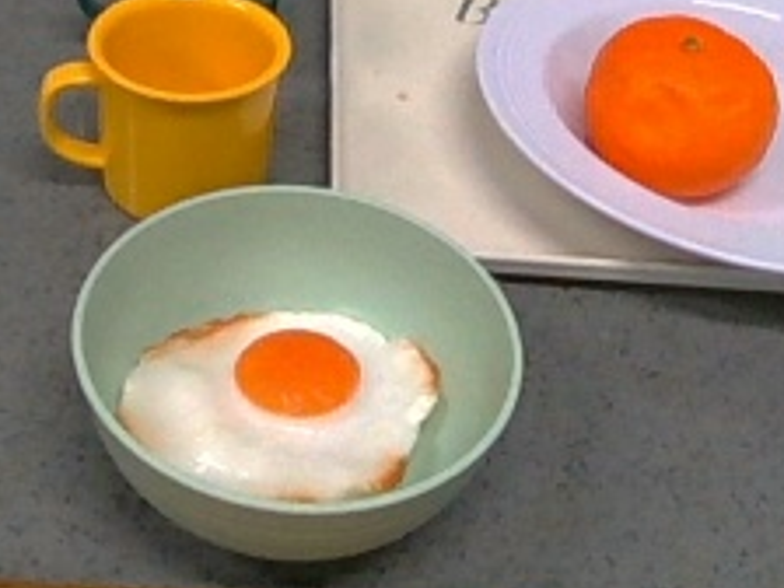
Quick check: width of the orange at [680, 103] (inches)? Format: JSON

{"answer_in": 2.9}

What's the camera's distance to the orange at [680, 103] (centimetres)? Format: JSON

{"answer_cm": 54.6}

